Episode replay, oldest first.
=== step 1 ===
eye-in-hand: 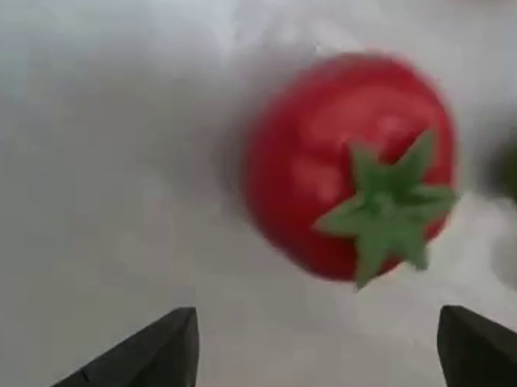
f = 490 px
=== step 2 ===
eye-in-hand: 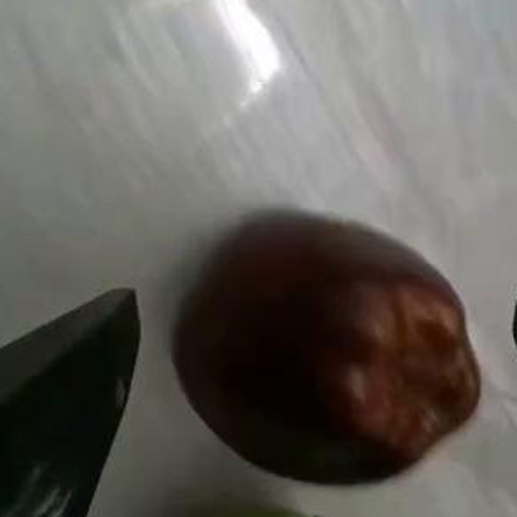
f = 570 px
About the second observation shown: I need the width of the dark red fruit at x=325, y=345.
The width of the dark red fruit at x=325, y=345 is 3 inches.
